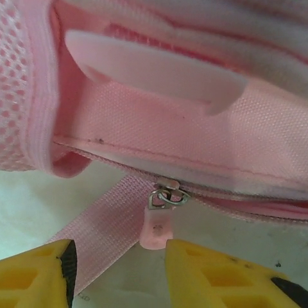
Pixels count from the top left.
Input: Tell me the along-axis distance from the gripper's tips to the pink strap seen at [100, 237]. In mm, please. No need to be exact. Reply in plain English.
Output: The remaining forward travel before the fingers are even with the pink strap seen at [100, 237] is 18mm.
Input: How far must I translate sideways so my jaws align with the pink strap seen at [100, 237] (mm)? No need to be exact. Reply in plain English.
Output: The sideways correction needed to align the end effector with the pink strap seen at [100, 237] is 9mm left.
